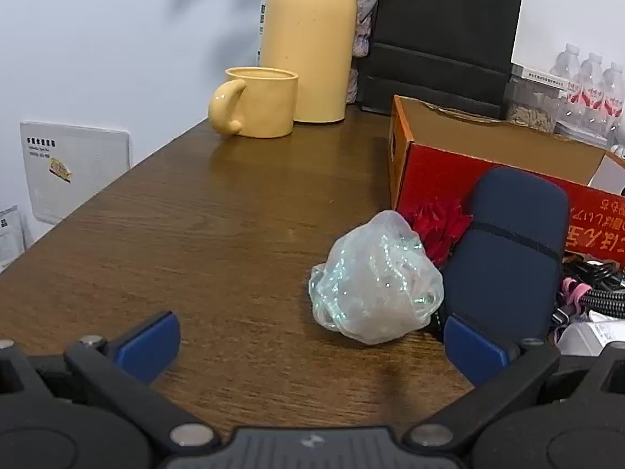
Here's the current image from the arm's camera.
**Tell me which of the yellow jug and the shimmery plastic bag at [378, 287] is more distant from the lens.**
The yellow jug.

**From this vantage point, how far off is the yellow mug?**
I'd estimate 46.9 centimeters.

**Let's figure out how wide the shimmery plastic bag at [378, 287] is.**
The shimmery plastic bag at [378, 287]: about 6.4 centimeters.

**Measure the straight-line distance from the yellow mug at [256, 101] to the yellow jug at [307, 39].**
Looks like 13.2 centimeters.

